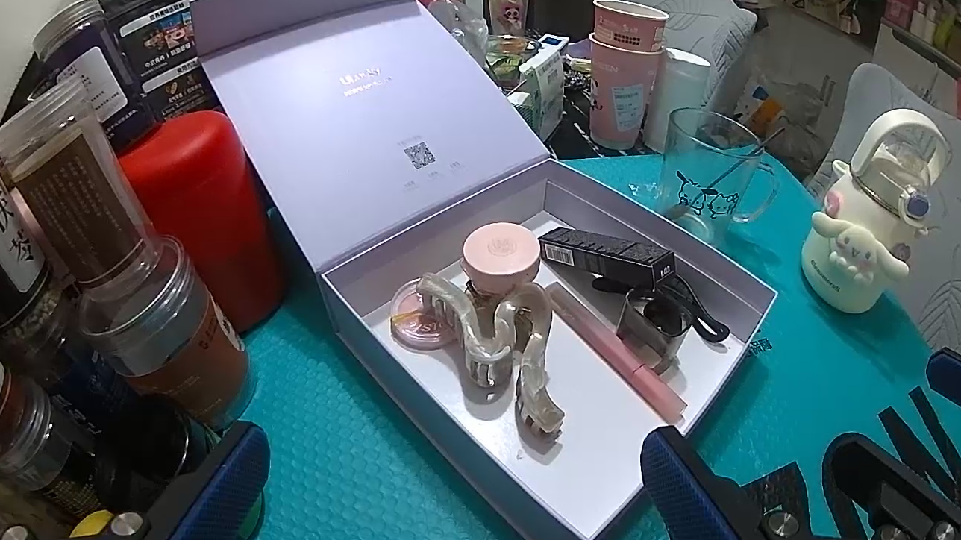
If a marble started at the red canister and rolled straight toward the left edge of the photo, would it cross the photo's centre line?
No
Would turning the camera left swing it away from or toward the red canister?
Toward
